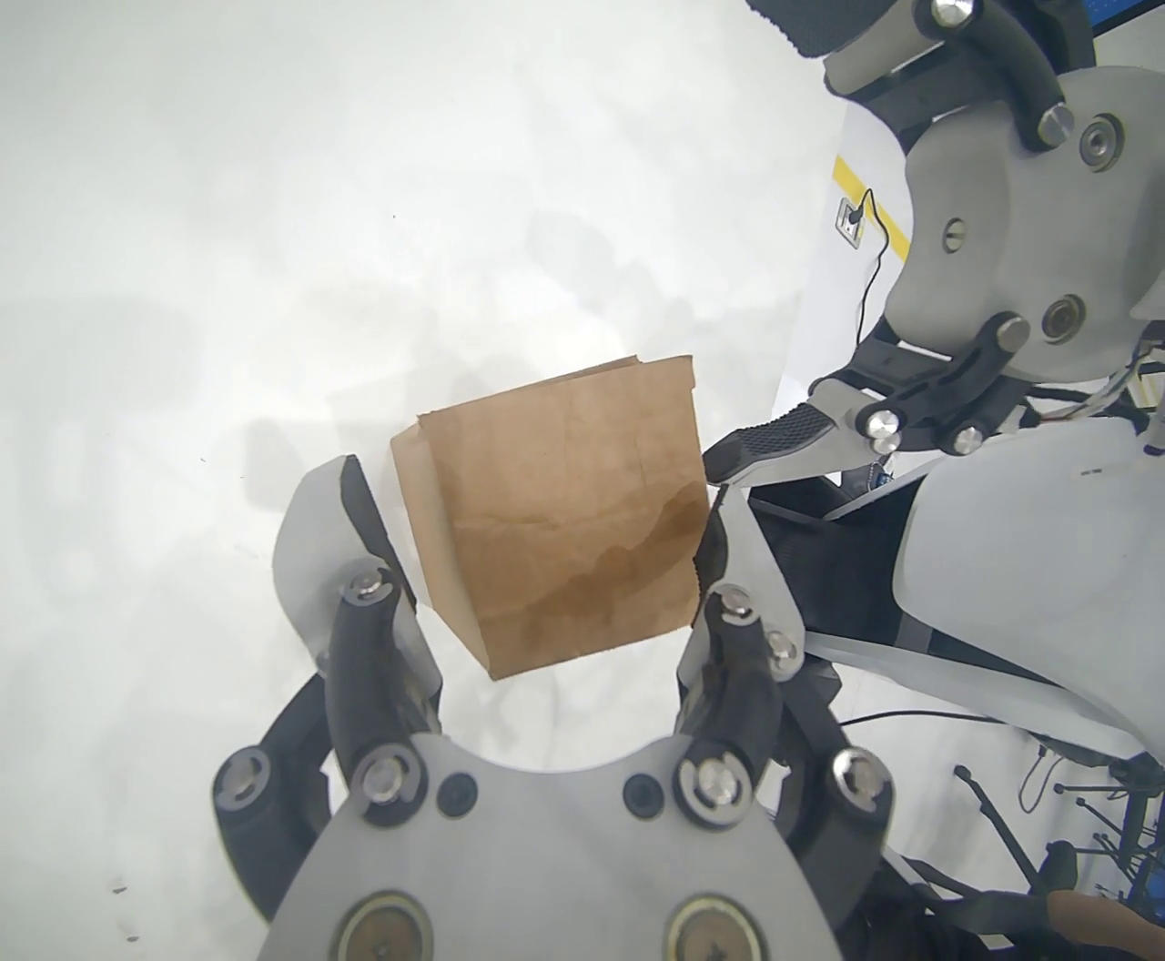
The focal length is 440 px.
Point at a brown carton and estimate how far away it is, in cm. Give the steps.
Pixel: (565, 526)
Opposite edges: (534, 383), (606, 649)
Apparent size = √((606 - 534)² + (649 - 383)²) = 276 px
Real size ≈ 8.2 cm
Depth = focal length · real size / apparent size = 440 · 8.2 / 276 = 13.1 cm
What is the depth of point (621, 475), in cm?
12.7
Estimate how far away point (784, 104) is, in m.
0.311
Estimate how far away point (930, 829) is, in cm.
168.6
